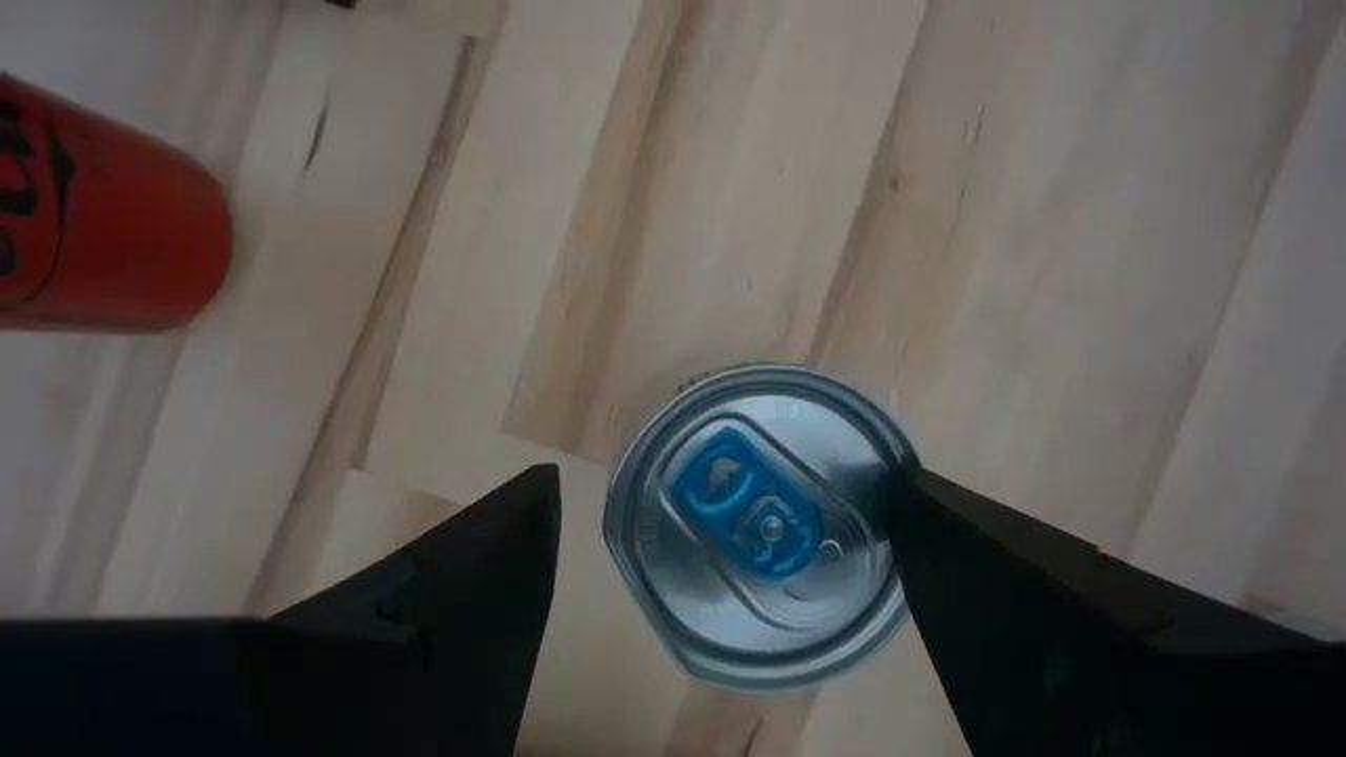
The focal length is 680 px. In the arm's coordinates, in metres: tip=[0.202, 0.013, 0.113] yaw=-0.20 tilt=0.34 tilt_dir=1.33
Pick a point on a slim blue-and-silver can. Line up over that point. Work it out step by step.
Slim blue-and-silver can: pixel (762, 524)
Going straight down, the gripper lands at: (738, 500)
Offset right in the image ~ 0.004 m
Offset up in the image ~ -0.003 m
Image right, in the arm's axes = (cos(yaw), sin(yaw)) = (cos(-0.20), sin(-0.20)) = (0.980, -0.199)
Image up, in the arm's axes = (-sin(yaw), cos(yaw)) = (0.199, 0.980)
Move = offset right * image right + offset up * image up = 0.004 * (0.980, -0.199) + (-0.003) * (0.199, 0.980) = (0.003, -0.004) m
New position = tip + move = (0.202, 0.013) + (0.003, -0.004) = (0.205, 0.009) m
Length of the move = sqrt(0.003**2 + (-0.004)**2) = 0.005 m
Lined up to begin with (within 0.02 m)? 0.005 < 0.02, so yes
